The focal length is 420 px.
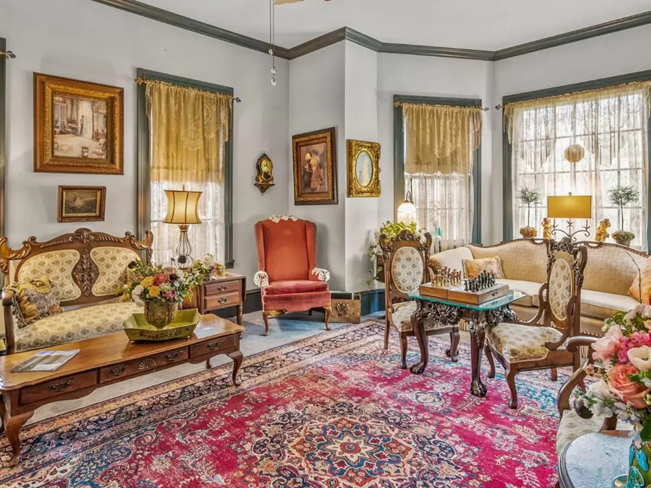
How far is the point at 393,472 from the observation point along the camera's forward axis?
7.75 feet

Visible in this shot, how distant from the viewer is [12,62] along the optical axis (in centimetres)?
383

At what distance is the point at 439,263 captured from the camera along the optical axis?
5.27 metres

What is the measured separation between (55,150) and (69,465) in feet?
9.66

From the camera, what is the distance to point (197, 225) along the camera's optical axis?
5.14 m

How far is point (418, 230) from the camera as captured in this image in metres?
5.85

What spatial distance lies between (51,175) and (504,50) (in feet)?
19.0

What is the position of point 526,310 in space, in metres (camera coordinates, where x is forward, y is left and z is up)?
(4.84, -2.29, -0.75)

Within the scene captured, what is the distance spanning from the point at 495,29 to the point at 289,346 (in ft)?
14.9

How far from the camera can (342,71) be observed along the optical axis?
520 cm

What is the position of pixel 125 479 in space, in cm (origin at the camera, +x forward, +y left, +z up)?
(234, 104, -123)

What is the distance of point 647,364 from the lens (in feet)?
3.38

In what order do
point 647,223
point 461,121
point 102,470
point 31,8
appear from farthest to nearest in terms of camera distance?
1. point 461,121
2. point 647,223
3. point 31,8
4. point 102,470

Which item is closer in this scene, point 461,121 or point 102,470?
point 102,470

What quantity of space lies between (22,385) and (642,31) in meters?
6.65

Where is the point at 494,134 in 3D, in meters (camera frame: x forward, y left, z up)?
(6.04, -2.46, 1.61)

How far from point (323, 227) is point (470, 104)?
2.78 m

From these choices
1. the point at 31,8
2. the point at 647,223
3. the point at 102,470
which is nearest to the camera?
the point at 102,470

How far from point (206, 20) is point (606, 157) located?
5.15 m

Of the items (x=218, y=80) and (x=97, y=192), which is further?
(x=218, y=80)

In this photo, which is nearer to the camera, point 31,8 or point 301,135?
point 31,8

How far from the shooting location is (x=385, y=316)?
15.8 ft

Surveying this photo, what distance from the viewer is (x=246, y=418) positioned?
2.94 metres
